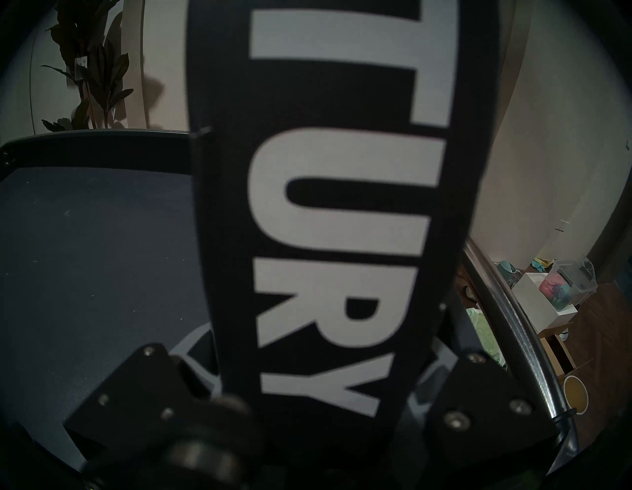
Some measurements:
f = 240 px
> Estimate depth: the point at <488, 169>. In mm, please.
Somewhere near 1262 millimeters.
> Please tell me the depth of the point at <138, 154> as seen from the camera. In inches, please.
The camera is 10.9 inches from the point at <138, 154>.
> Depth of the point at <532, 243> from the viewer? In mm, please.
The camera is 1548 millimeters from the point at <532, 243>.
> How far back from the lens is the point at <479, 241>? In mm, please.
Roughly 1567 millimeters from the viewpoint.
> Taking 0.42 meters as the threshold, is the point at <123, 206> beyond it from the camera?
no
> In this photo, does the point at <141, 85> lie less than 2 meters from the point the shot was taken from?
yes
